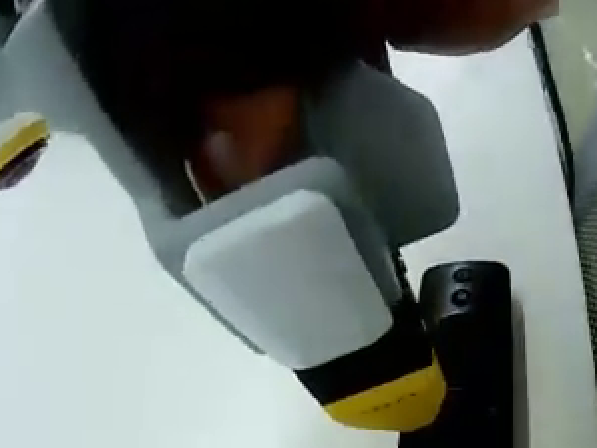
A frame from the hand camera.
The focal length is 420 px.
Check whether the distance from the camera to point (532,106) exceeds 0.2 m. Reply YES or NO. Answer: YES
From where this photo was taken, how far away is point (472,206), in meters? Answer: 0.207 m.
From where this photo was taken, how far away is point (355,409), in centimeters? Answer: 8.2 cm.
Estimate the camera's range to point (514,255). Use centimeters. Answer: That's 17.4 cm.
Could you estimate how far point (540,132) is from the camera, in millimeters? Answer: Point (540,132) sits about 252 mm away.
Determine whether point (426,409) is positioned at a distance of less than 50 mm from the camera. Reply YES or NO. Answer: NO
